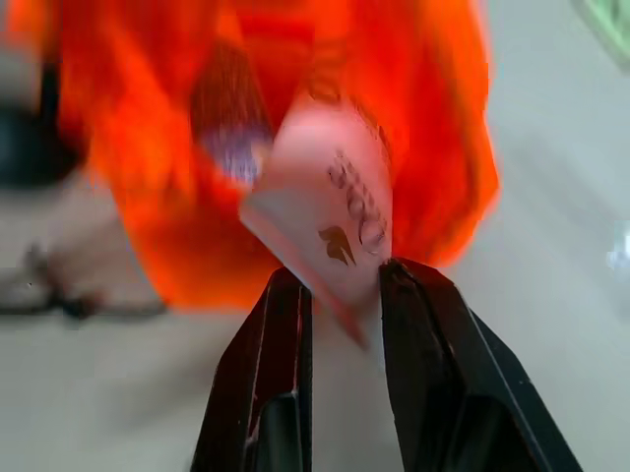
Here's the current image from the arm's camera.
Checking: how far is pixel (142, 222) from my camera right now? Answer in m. 0.113
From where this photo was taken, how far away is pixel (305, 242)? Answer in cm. 8.1
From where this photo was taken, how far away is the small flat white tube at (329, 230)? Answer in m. 0.083
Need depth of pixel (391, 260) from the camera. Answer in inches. 3.7
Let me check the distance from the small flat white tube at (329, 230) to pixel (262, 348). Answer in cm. 2.9
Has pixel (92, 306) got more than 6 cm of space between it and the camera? Yes
